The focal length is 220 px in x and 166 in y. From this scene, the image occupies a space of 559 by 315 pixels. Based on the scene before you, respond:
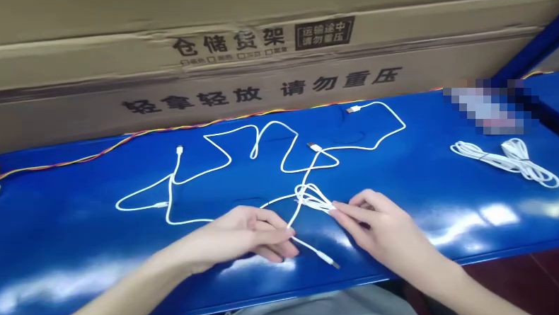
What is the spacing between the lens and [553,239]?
29.5 cm

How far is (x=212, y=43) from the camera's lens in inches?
10.97

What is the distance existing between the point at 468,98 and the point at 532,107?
159 millimetres

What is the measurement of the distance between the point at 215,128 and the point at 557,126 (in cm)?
69.3

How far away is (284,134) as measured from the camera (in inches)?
16.84

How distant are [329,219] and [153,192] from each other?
0.29 m

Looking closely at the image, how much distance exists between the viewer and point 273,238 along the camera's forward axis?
0.28m

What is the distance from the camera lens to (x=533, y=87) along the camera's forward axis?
1.472ft

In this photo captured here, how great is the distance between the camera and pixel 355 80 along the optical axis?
1.342 feet

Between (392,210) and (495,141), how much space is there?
1.008ft

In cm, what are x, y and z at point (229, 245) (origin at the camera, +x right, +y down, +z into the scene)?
(-5.1, 11.9, 24.4)

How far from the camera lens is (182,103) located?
40.2 centimetres

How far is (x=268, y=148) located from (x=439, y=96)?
40.5 cm

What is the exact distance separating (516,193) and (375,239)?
27.2 cm

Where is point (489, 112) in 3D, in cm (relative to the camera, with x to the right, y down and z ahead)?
(40.7, -11.6, 40.9)

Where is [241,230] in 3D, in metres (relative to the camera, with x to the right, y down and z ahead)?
(-0.041, 0.105, 0.254)

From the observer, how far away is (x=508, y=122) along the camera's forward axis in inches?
15.36

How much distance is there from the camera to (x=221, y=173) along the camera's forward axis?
39.2 centimetres

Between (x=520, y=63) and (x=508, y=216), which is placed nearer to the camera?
(x=508, y=216)
